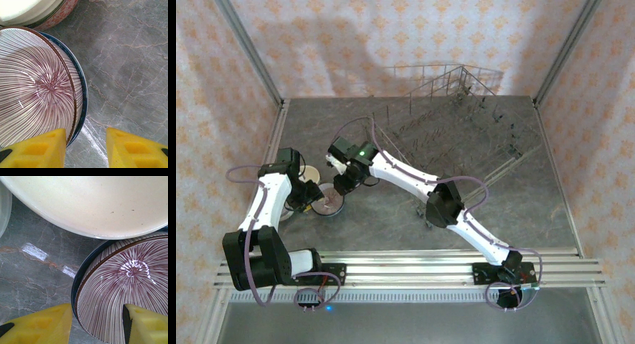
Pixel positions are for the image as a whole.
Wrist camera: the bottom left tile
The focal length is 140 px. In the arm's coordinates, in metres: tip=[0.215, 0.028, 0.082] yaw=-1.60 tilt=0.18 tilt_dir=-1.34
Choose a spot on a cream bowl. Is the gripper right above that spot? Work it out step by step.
Cream bowl: pixel (107, 204)
Spot straight below the gripper: (91, 286)
Error right in the image ≈ 0.014 m
Error up in the image ≈ 0.067 m
Image right, in the arm's axes = (cos(yaw), sin(yaw)) = (cos(-1.60), sin(-1.60)) = (-0.029, -1.000)
Image up, in the arm's axes = (-sin(yaw), cos(yaw)) = (1.000, -0.029)
Move = error right × image right + error up × image up = 0.014 × (-0.029, -1.000) + 0.067 × (1.000, -0.029) = (0.067, -0.016) m
Goal = tip + move = (0.215, 0.028) + (0.067, -0.016) = (0.282, 0.012) m
Length of the move = √(0.067² + (-0.016)²) = 0.069 m
Lined up (within 0.02 m)? 0.069 ≥ 0.02, so no
